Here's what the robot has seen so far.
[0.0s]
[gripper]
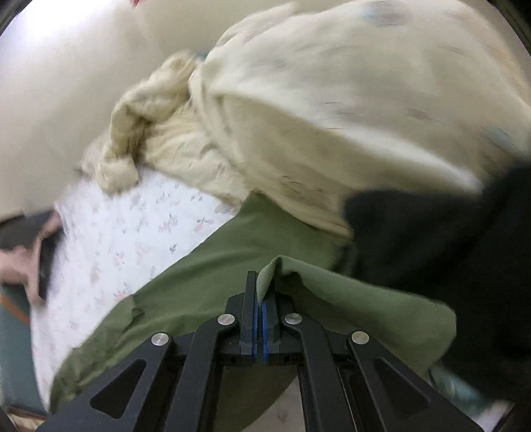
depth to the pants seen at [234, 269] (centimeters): 32.7
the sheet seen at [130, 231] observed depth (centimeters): 47.6
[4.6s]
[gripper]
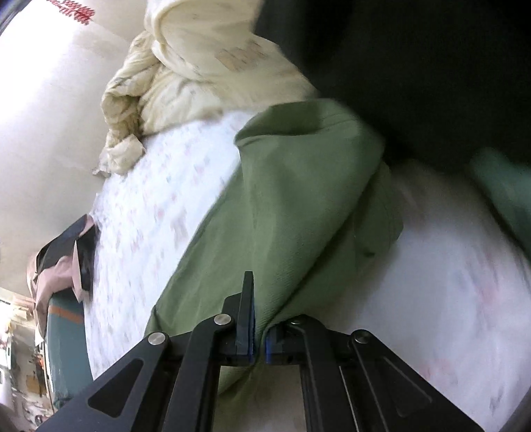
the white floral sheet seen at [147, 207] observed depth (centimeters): 41.7
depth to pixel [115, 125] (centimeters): 60.6
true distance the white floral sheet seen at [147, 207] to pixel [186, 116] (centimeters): 22.3
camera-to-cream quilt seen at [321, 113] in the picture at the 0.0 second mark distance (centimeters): 18.5
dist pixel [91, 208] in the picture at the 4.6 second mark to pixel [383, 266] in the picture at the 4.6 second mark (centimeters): 160.9
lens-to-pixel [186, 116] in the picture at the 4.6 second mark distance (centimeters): 42.7
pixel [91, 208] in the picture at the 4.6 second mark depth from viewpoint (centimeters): 111.2
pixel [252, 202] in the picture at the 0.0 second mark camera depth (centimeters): 37.5
